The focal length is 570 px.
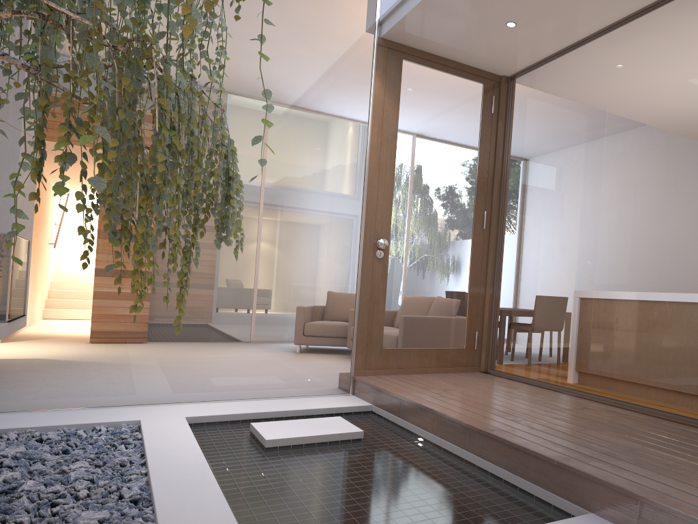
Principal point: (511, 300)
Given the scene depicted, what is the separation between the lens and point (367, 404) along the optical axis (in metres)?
3.83

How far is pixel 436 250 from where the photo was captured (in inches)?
177

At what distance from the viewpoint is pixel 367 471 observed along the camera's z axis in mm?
2582

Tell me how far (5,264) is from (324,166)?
182 cm

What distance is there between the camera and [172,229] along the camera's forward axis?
1.40 metres

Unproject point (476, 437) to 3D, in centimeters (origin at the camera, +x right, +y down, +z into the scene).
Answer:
(-15, 66, 275)

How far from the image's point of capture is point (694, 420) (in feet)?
10.1

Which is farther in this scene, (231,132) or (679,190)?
(231,132)

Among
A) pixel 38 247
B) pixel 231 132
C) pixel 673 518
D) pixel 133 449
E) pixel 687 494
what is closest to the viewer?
pixel 673 518

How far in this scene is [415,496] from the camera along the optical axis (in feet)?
7.52

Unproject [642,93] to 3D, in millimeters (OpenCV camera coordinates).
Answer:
(789, -1278, 3530)

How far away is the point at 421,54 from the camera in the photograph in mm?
4344

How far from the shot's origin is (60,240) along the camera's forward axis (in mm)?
3181

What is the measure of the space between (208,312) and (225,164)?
213 cm

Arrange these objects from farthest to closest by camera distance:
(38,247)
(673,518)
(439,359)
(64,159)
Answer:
(439,359), (38,247), (673,518), (64,159)

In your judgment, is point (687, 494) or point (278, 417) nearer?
point (687, 494)

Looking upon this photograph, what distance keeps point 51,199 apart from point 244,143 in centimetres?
107

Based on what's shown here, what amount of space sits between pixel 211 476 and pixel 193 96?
4.65ft

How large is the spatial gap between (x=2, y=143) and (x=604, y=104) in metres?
3.42

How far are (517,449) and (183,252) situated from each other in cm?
149

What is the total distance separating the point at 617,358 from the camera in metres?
3.57

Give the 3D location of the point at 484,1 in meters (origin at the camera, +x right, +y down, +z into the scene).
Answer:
(-0.20, -1.87, 3.57)
